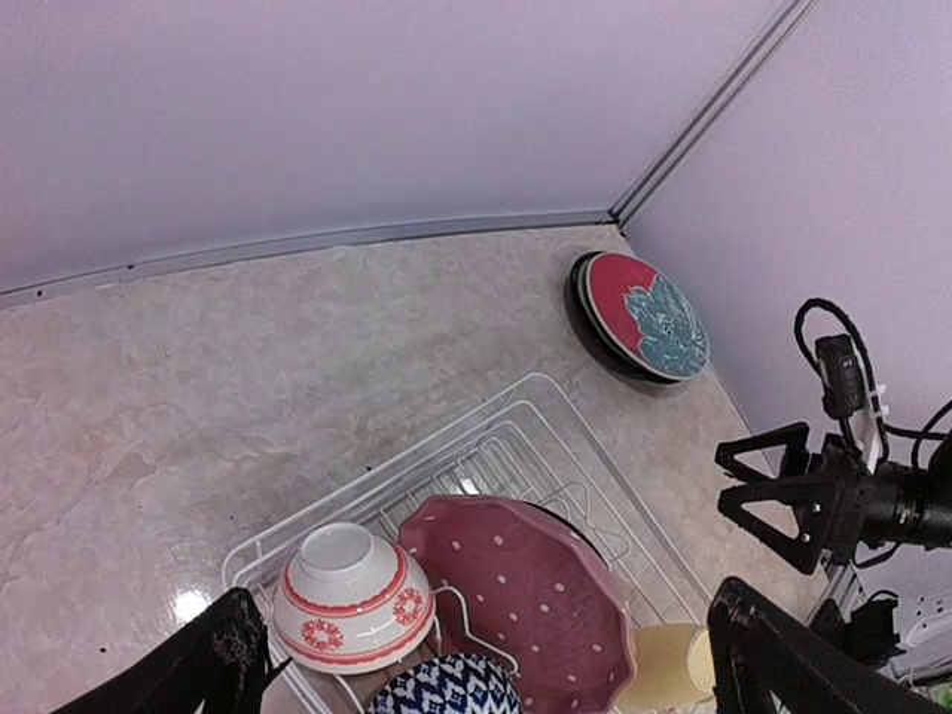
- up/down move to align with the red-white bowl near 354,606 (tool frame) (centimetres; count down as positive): 16.6
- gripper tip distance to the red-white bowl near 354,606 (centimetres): 22.0
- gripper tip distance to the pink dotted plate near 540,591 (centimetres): 22.4
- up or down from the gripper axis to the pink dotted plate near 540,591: down
